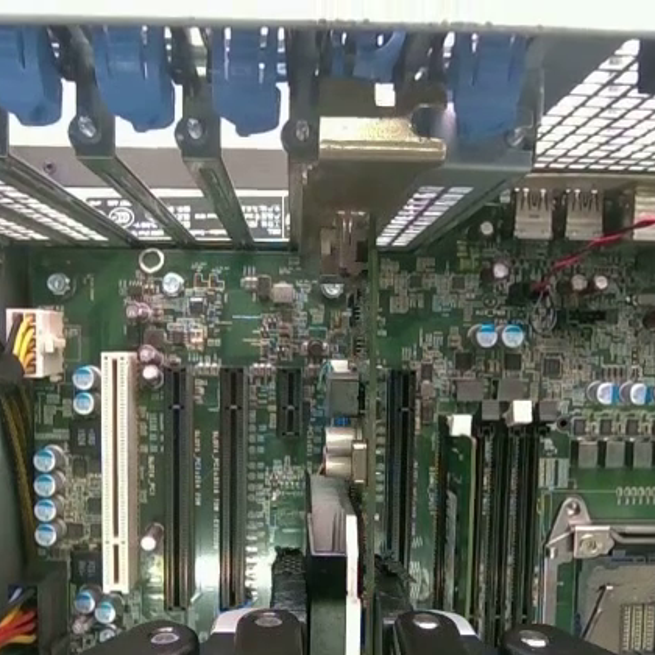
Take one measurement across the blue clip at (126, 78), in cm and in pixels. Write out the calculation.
Actual span: about 1.2 cm
Edge pixels: (99, 83), (167, 72)
Span in pixels = sqrt((167 - 99)^2 + (83 - 72)^2) = 69 px
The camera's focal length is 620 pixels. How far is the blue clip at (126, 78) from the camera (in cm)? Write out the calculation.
Depth = focal length * actual span / span in pixels = 620 * 1.2 / 69 = 10.8 cm
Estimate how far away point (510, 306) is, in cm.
22.9
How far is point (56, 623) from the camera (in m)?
0.217
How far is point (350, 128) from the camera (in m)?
0.117
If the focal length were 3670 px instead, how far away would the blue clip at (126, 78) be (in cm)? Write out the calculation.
Depth = focal length * actual span / span in pixels = 3670 * 1.2 / 69 = 63.8 cm
